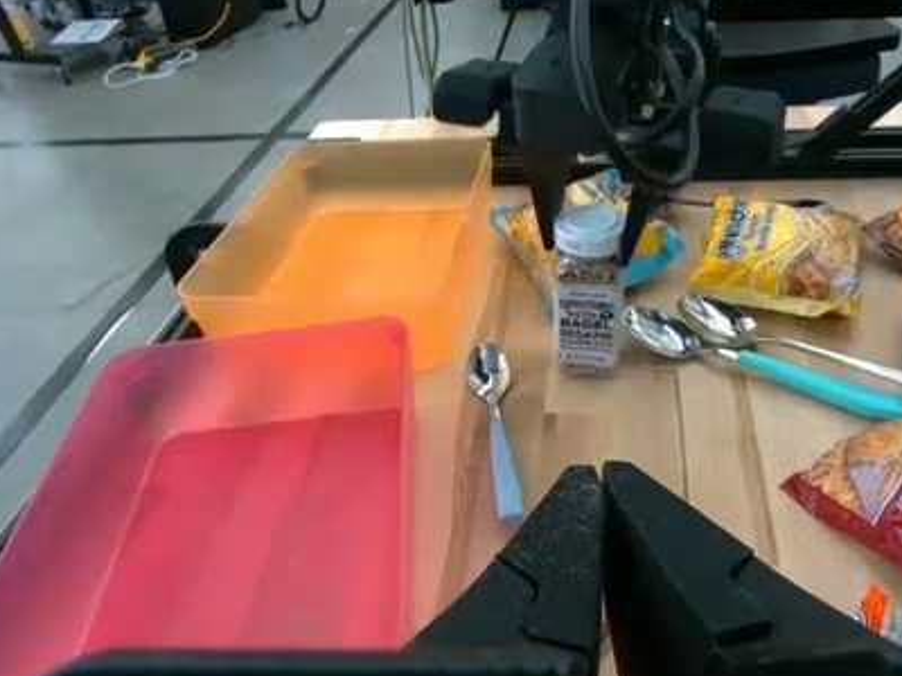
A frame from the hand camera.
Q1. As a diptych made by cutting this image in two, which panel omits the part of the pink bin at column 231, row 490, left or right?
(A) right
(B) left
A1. (A) right

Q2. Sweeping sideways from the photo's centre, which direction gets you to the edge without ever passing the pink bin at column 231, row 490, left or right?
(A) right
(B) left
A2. (A) right

